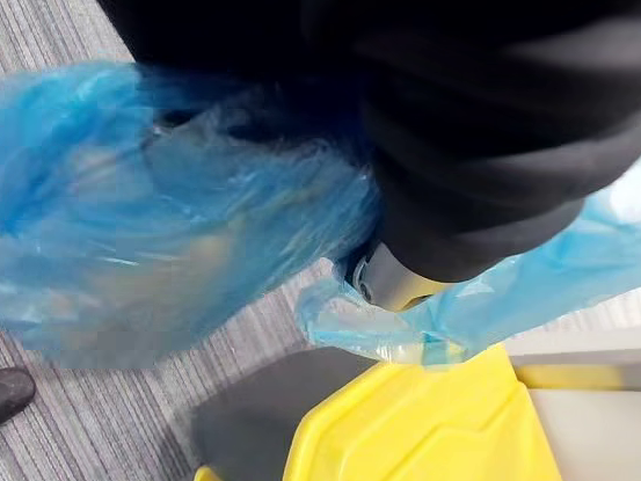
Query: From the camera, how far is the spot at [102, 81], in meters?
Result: Roughly 0.080 m.
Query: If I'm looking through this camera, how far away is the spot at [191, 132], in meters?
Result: Approximately 0.081 m.
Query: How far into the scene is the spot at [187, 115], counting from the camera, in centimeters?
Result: It's roughly 8.1 cm from the lens.
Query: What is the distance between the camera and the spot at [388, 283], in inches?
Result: Its depth is about 3.5 in.
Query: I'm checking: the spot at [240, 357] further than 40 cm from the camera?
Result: yep
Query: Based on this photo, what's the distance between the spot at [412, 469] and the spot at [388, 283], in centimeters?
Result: They're about 21.6 cm apart.
